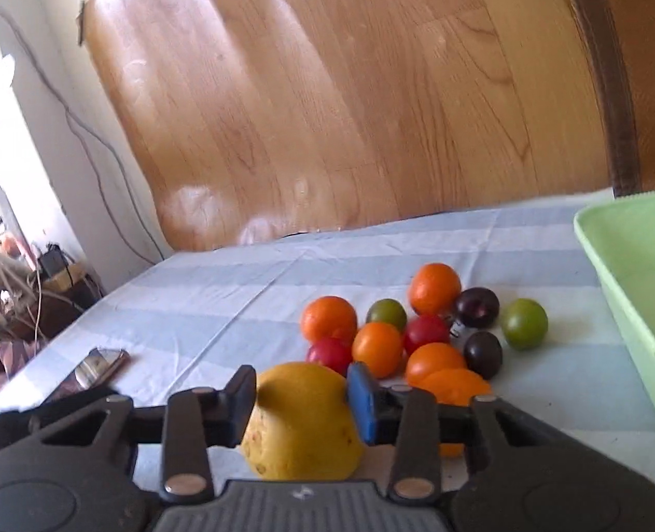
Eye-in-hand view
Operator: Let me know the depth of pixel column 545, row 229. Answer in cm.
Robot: 32.5
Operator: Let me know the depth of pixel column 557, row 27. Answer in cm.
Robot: 28.3
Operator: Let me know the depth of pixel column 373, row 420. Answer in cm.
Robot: 9.0
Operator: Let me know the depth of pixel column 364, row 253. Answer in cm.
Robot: 41.3
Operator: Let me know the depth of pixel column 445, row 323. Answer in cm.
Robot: 21.9
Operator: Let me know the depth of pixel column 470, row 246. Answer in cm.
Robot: 34.6
